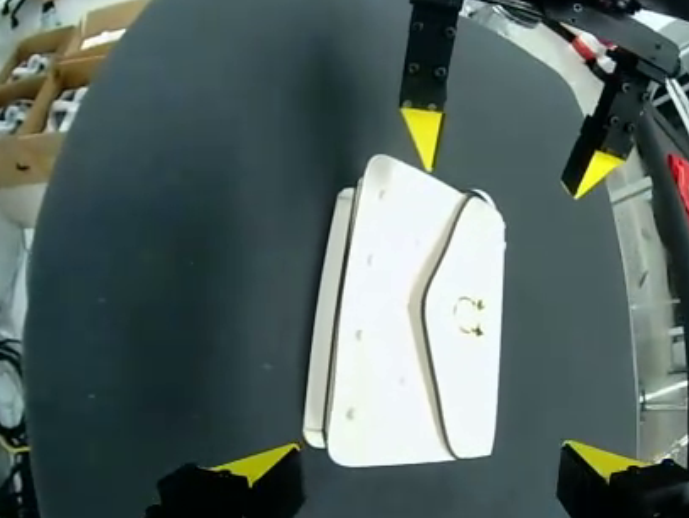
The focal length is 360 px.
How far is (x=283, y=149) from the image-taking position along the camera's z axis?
29.1 cm

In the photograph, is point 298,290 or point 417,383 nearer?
point 417,383

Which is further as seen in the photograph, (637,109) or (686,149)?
(686,149)

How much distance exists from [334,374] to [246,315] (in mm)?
85

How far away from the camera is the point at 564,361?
325mm

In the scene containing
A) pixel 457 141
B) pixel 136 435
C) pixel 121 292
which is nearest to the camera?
pixel 136 435

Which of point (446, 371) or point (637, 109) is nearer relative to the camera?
point (637, 109)

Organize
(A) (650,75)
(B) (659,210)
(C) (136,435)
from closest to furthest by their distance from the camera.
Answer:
(A) (650,75)
(C) (136,435)
(B) (659,210)

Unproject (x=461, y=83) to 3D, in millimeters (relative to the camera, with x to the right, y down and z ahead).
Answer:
(133, -229, 403)

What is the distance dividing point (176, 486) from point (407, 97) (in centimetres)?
17.1

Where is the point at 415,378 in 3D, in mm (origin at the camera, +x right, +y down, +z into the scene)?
(41, 71, 203)

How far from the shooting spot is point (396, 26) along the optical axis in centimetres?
40.2

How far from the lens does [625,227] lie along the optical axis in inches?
74.13

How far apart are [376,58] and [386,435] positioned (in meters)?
0.378

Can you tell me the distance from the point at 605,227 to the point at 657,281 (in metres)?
2.372

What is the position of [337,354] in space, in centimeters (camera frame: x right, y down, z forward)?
(-0.5, 5.2, 19.4)

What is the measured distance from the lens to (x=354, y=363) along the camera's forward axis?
195 mm

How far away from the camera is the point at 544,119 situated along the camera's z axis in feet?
1.495

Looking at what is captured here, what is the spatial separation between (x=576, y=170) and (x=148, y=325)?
28.8cm

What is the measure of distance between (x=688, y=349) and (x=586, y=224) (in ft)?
2.115

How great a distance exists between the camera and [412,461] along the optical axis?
18.6cm

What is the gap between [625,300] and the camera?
0.404 m

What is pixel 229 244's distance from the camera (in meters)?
0.254
